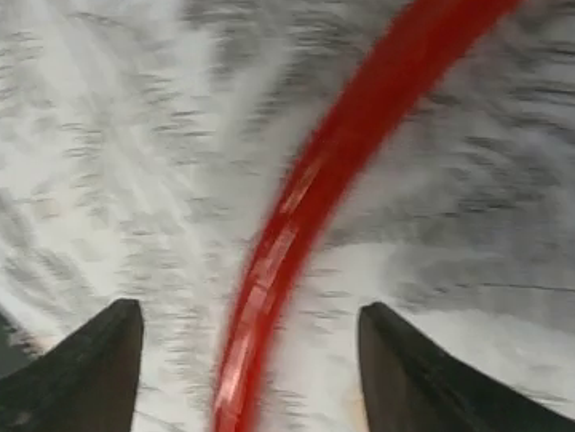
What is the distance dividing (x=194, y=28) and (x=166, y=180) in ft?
0.14

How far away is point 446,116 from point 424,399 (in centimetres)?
6.0

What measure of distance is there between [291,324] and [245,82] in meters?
0.07

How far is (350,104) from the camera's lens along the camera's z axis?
13.6 centimetres

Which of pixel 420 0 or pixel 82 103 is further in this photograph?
pixel 82 103

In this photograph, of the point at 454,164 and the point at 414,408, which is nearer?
the point at 414,408

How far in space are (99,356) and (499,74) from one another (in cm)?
8.3

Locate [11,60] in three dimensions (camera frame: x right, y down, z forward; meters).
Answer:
(-0.071, -0.040, 0.175)

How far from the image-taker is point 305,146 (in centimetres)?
14.9

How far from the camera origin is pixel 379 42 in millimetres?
130

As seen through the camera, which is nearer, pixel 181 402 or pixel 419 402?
pixel 419 402

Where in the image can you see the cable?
(320, 196)

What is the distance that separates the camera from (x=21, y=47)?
0.560ft

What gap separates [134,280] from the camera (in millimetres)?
198

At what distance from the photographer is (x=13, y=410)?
0.08 metres

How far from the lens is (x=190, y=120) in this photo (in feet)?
0.52

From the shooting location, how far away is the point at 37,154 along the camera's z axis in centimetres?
18.9

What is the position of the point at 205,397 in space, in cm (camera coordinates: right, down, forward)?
(-2.6, 5.6, 21.2)
